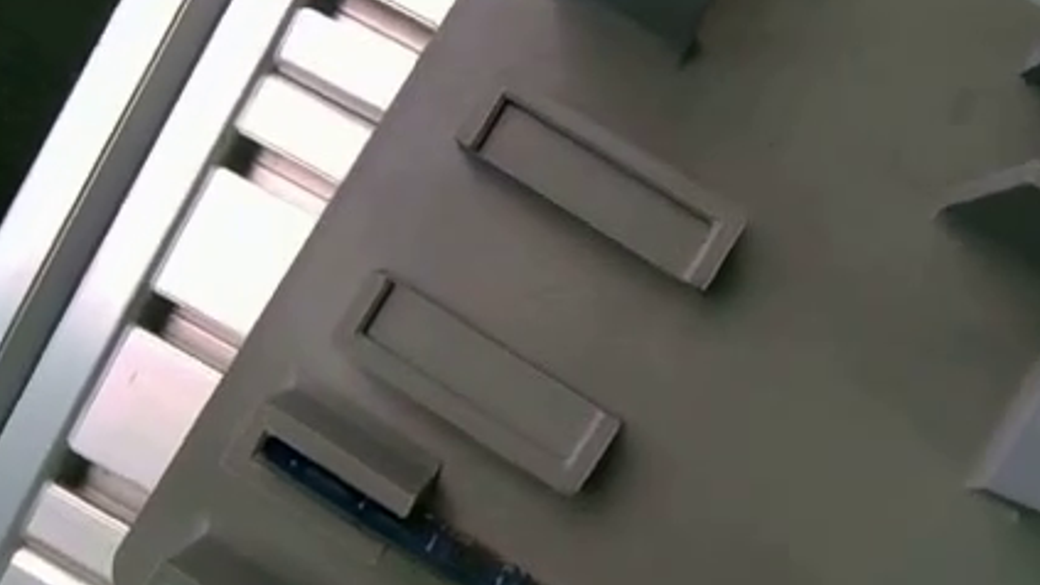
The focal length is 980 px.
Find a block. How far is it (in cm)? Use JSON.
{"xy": [549, 148], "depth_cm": 19.4}
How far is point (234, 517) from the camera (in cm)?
20.6
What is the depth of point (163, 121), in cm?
21.6
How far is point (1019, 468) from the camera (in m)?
0.18
